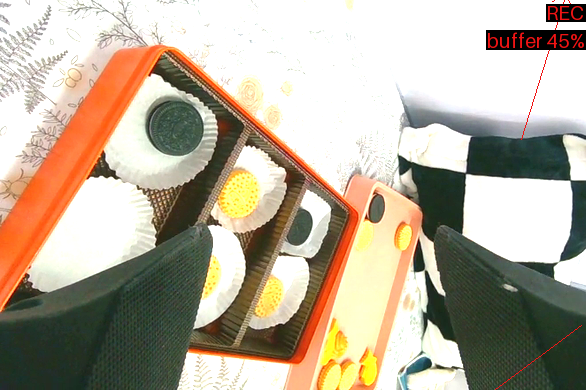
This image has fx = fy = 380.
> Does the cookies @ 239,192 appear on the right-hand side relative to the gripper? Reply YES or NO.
NO
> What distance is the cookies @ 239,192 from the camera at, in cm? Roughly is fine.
38 cm
